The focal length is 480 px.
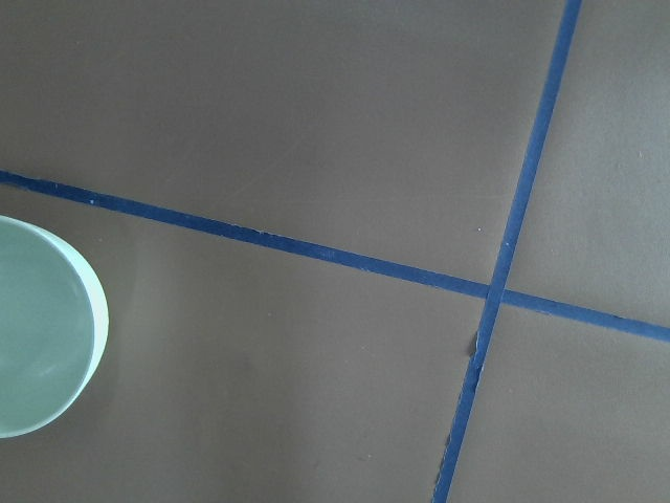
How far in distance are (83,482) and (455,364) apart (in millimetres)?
281

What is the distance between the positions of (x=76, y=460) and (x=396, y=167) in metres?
0.309

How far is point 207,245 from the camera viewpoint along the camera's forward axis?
33.5cm

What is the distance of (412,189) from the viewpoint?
0.331 metres

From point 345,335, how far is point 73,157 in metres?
0.224

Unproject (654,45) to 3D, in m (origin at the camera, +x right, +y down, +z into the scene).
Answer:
(0.213, -0.137, 0.323)

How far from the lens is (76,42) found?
32.6 cm

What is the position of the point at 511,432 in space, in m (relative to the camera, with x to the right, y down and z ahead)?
(0.124, 0.129, 0.343)

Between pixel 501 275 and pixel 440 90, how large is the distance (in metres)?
0.133

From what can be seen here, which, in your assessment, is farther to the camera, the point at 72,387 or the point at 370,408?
the point at 370,408

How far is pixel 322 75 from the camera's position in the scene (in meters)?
0.326

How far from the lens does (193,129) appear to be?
1.080ft

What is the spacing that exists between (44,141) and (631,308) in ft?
1.382

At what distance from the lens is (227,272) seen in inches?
13.26

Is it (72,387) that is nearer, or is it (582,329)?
(72,387)

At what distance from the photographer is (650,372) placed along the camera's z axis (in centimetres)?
33.9

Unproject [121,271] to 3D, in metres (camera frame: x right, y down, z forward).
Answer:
(-0.150, 0.015, 0.338)

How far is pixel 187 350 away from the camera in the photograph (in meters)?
0.341

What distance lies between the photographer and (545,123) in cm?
32.7
